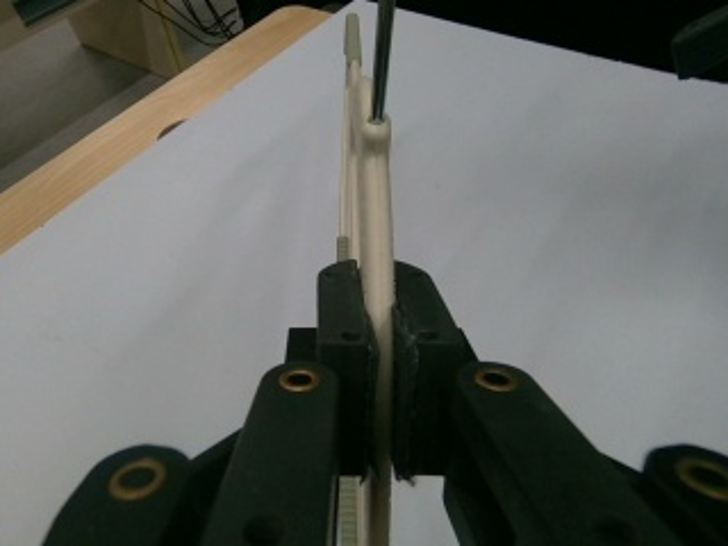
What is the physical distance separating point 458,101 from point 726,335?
24.3 centimetres

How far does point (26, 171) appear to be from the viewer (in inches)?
51.86

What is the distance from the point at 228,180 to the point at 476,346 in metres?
0.212

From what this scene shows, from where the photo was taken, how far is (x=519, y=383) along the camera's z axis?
71 millimetres

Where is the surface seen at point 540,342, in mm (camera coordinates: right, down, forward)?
(92, 37, 270)

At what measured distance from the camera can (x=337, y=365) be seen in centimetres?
7.7

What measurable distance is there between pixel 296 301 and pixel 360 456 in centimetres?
21.6

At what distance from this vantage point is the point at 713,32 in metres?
0.241

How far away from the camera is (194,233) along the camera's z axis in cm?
32.8

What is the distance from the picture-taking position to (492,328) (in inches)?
10.84

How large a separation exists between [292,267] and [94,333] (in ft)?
0.411

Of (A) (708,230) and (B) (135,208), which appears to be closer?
(A) (708,230)

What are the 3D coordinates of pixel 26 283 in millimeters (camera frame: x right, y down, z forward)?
(-223, 7, 305)

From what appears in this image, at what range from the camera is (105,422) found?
0.247 meters

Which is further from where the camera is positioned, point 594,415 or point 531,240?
point 531,240

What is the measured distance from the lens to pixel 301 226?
328mm

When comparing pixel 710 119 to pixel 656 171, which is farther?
pixel 710 119

